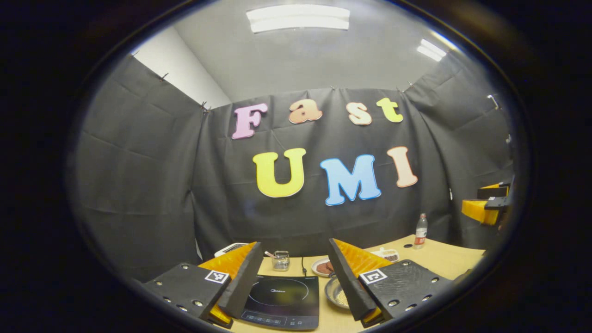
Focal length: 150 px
In this picture, how far from the camera is point x=368, y=116? Answer: Depth: 43.1 inches.
Does point x=367, y=106 fall at a range of less than 20 inches from the camera? (Y/N) Answer: N.
Tell me the distance between the camera and point x=262, y=96. Answer: About 50.1 inches from the camera.
Looking at this photo, what's the depth of point x=236, y=209? Answer: Its depth is about 36.3 inches.
quick check: point x=175, y=171 or point x=289, y=89 closer to cam? Answer: Point x=175, y=171 sits closer.
Next, the distance between point x=289, y=89 and point x=262, y=96. Answer: I get 65.2 inches.
